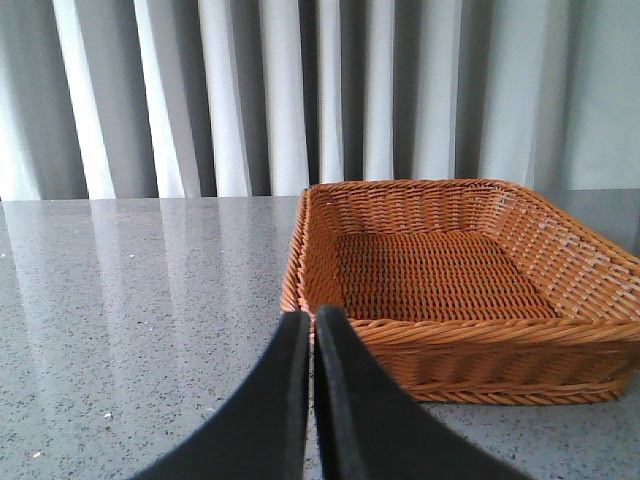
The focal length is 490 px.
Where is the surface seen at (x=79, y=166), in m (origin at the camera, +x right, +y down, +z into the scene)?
(-0.391, -0.084, 0.802)

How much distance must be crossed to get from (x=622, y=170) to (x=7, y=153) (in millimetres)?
959

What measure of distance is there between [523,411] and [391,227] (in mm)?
293

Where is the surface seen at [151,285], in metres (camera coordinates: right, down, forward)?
(-0.164, 0.066, 0.479)

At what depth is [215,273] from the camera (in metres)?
0.50

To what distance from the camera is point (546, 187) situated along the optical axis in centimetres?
79.5

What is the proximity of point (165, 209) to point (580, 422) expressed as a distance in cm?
59.6

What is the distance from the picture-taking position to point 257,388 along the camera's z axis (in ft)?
0.26

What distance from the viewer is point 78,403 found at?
12.44 inches

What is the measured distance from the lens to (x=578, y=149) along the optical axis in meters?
0.77

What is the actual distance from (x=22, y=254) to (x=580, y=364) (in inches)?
22.68

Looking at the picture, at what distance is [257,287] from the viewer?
0.47m

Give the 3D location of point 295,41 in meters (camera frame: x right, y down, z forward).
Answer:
(-0.037, -0.259, 0.721)

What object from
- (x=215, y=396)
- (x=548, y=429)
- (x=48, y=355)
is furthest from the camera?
(x=48, y=355)

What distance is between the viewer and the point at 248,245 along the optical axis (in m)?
0.57

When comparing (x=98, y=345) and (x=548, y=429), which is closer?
(x=548, y=429)

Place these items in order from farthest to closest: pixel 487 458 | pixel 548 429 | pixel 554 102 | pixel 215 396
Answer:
pixel 554 102, pixel 215 396, pixel 548 429, pixel 487 458

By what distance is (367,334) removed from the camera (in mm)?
260

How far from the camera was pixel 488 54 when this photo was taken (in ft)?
2.38

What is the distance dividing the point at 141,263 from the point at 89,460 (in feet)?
0.94

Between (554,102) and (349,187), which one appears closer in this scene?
(349,187)

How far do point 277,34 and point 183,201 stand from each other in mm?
289

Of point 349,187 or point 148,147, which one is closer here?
point 349,187
